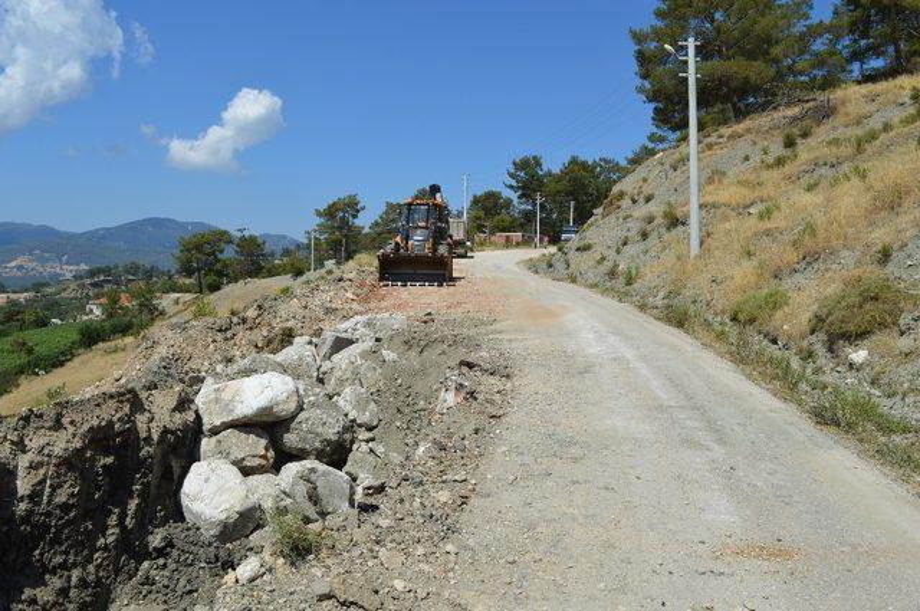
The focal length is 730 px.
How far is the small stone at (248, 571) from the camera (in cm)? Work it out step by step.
Endpoints: (236, 578), (263, 562)
True size ≈ 26.1 cm
Size in pixels = √((263 - 236)² + (578 - 562)²) = 31 px
Distance from the camera = focal length × true size / size in pixels = 730 × 26.1 / 31 = 614.6 cm
